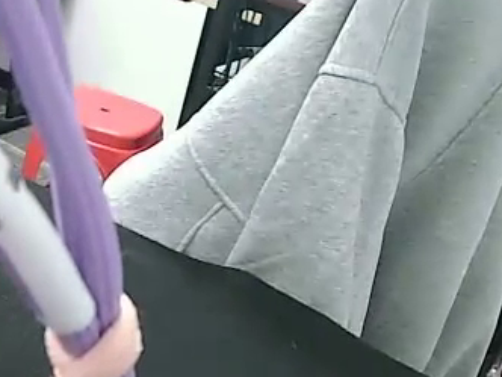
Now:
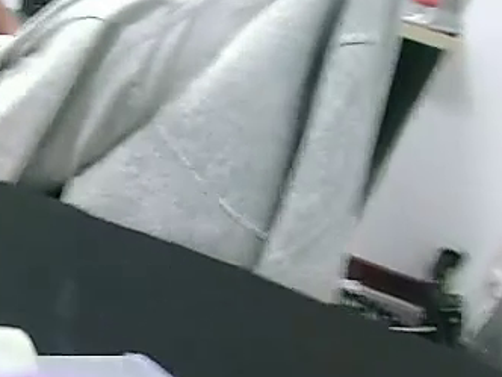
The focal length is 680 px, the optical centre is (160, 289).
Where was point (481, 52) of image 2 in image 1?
out of view
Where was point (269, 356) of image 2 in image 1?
out of view
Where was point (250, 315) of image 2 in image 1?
out of view
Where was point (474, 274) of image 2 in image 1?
out of view
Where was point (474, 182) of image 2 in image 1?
out of view
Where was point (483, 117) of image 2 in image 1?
out of view
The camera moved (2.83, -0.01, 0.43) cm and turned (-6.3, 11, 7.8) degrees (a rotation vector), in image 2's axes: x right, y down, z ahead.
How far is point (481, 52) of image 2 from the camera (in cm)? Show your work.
In image 1: out of view, so can't triangulate
Estimated depth: about 167.1 cm
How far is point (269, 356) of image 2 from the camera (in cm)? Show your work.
In image 1: out of view, so can't triangulate
Estimated depth: about 44.4 cm
